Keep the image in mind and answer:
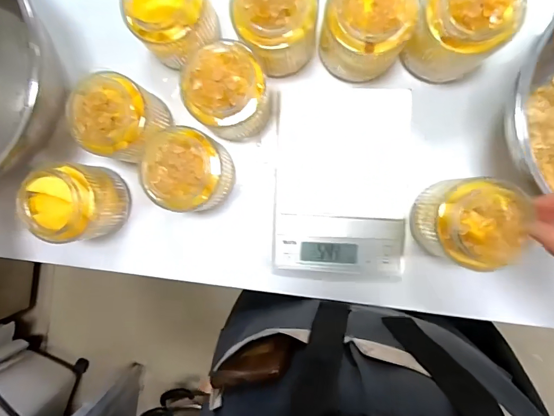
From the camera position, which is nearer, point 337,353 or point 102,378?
point 337,353

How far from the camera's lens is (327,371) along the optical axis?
0.341 meters

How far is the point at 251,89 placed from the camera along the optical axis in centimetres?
38.0

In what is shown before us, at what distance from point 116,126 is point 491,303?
1.504 feet

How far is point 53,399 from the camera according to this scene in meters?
1.204

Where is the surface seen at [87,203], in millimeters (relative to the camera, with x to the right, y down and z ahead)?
(-200, -5, 405)

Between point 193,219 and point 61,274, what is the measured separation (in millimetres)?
1169

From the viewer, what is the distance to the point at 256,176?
1.584ft

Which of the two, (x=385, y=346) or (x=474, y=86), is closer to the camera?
(x=385, y=346)

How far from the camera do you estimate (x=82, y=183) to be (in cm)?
40.6

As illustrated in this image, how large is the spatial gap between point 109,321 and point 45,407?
357 mm

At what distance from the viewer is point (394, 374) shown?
333 mm

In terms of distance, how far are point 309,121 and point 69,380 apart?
1265 millimetres

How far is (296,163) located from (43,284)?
129.4 centimetres

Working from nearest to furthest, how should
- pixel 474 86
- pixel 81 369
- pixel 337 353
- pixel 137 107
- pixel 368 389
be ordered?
1. pixel 368 389
2. pixel 337 353
3. pixel 137 107
4. pixel 474 86
5. pixel 81 369

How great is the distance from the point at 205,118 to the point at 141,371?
4.077 feet

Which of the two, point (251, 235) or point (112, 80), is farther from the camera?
point (251, 235)

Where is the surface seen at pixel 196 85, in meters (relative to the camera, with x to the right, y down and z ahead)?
(-0.079, -0.119, 0.382)

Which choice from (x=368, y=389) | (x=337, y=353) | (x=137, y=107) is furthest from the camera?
(x=137, y=107)

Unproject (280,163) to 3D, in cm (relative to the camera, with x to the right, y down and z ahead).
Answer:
(0.3, -5.3, 47.2)

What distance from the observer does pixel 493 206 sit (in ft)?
1.218

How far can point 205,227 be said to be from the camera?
499 mm

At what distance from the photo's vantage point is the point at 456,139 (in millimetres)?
483
